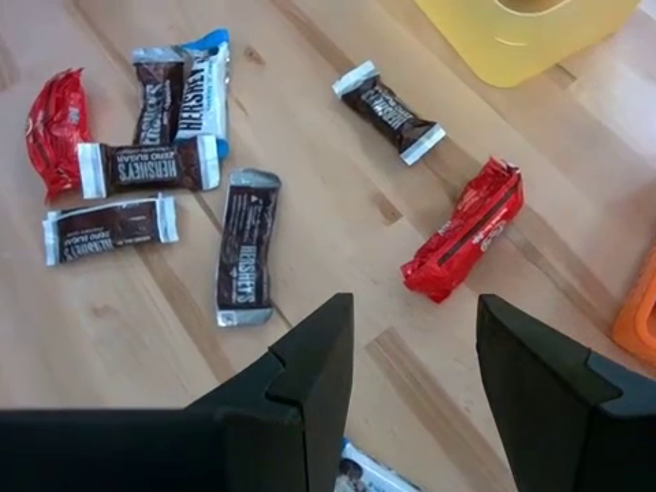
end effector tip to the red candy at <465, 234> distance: 12 centimetres
